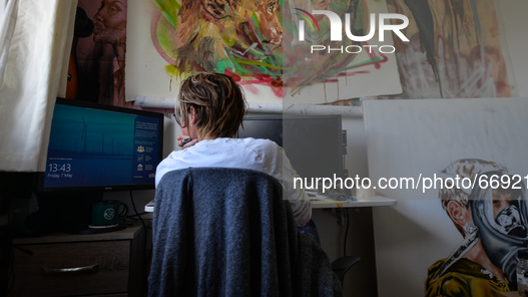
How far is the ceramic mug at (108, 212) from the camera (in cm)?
149.4
